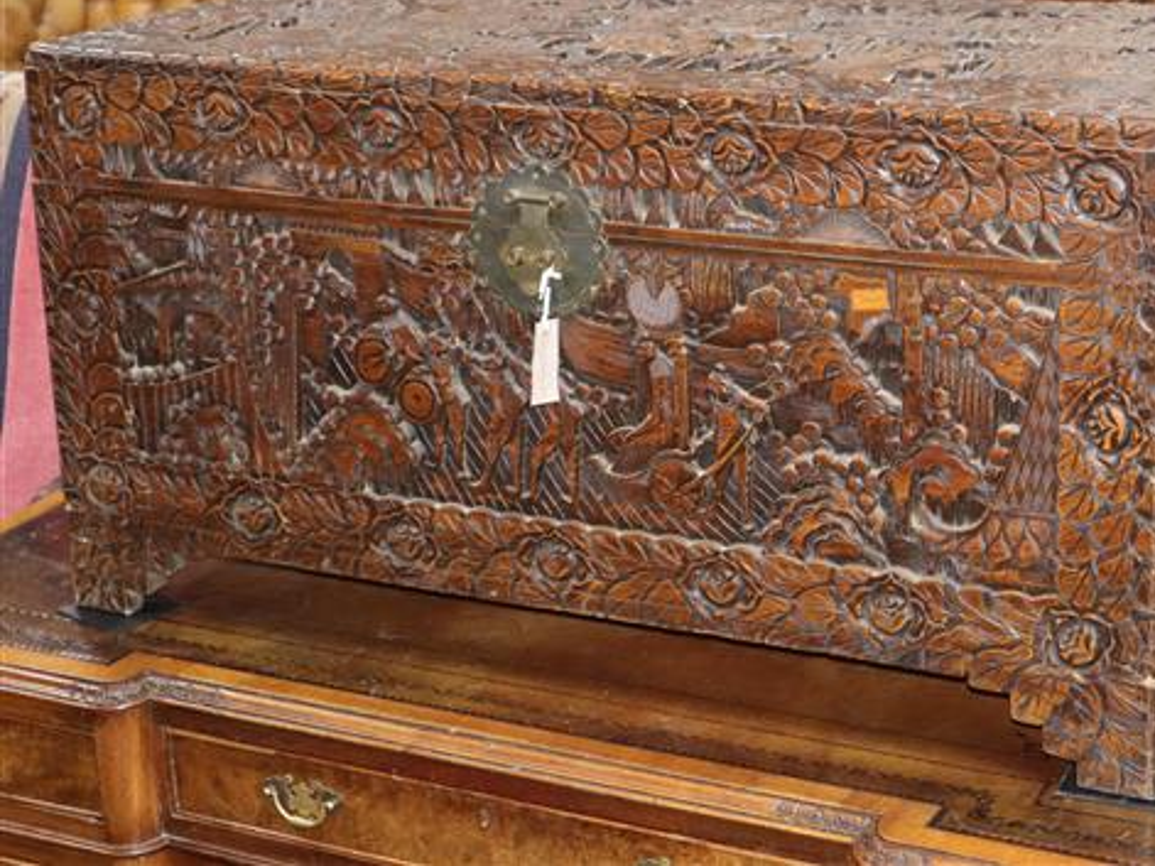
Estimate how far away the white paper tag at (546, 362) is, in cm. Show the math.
Edge pixels: (546, 318), (544, 405)
Physical size ~ 7.3 cm
Apparent size = sqrt((546 - 544)**2 + (405 - 318)**2) = 87 px
Focal length ~ 3660 px
Depth = focal length * physical size / apparent size = 3660 * 7.3 / 87 = 307.1 cm
